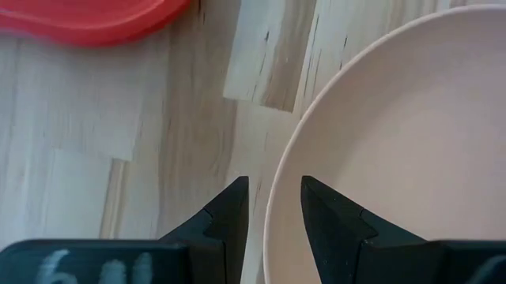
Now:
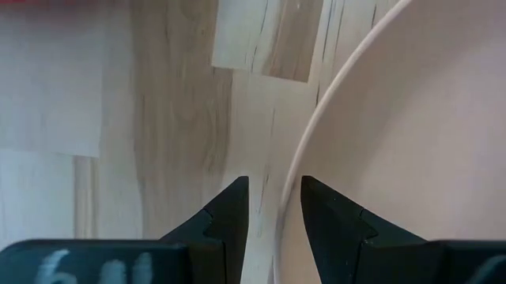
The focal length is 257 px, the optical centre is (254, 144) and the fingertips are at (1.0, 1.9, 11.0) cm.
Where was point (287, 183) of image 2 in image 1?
[272, 188]
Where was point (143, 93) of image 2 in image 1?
[170, 114]
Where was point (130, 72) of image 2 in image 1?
[163, 99]
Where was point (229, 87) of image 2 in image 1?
[235, 114]
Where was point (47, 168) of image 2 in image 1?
[89, 168]
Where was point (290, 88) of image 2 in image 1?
[279, 116]
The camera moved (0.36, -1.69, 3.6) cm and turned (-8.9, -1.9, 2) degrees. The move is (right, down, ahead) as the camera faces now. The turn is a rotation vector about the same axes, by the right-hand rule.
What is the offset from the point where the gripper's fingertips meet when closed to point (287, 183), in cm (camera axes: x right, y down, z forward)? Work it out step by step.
In image 1: (272, 188)
Lens distortion: small
Without the rotation = (272, 188) rotated by (8.9, 1.9, -2) degrees = (281, 147)
Parallax in y = 147 - 183 = -36 px
Pixels from centre = 147 - 144 = 3 px
Depth = (focal length * move down - pixels from centre * move ahead) / parallax = (257 * (-1.69) - 3 * 3.6) / (-36) = (-434.33 - 10.8) / (-36) = -445.13 / (-36) = 12.4 cm
Right of the camera = (x - centre x) * depth / focal length = (287 - 254) * 12.4 / 257 = 1.6 cm
Down from the camera = (y - centre y) * depth / focal length = (183 - 144) * 12.4 / 257 = 1.9 cm
Offset = (right, down, depth) - fingertips = (1.6, 1.9, 12.4) - (1.0, 1.9, 11.0) = (0.6, 0.0, 1.4) cm
Would closing now pinch that exact spot? maybe
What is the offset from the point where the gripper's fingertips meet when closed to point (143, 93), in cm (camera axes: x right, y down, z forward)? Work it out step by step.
In image 1: (170, 114)
Lens distortion: small
Without the rotation = (170, 114) rotated by (8.9, 1.9, -2) degrees = (175, 76)
Parallax in x = 175 - 143 = 32 px
Pixels from centre = 175 - 254 = -79 px
Depth = (focal length * move right - pixels from centre * move ahead) / parallax = (257 * 0.36 - (-79) * 3.6) / 32 = (92.52 - (-284.4)) / 32 = 376.92 / 32 = 11.8 cm
Right of the camera = (x - centre x) * depth / focal length = (143 - 254) * 11.8 / 257 = -5.1 cm
Down from the camera = (y - centre y) * depth / focal length = (93 - 144) * 11.8 / 257 = -2.3 cm
Offset = (right, down, depth) - fingertips = (-5.1, -2.3, 11.8) - (1.0, 1.9, 11.0) = (-6.1, -4.2, 0.8) cm
Would closing now pinch that exact spot? no
